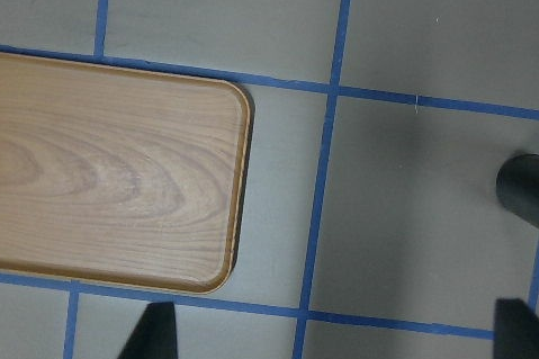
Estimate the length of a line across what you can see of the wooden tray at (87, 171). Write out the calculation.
Real size ~ 22.1 cm
Edge pixels: (77, 277), (102, 67)
Size in pixels = sqrt((102 - 77)**2 + (277 - 67)**2) = 211 px
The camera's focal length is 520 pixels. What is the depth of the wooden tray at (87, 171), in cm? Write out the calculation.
Depth = focal length * real size / size in pixels = 520 * 22.1 / 211 = 54.5 cm
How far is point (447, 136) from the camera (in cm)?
54.2
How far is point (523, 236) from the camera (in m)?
0.55
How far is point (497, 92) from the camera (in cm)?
54.0
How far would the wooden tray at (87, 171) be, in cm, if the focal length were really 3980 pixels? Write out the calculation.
Depth = focal length * real size / size in pixels = 3980 * 22.1 / 211 = 416.9 cm
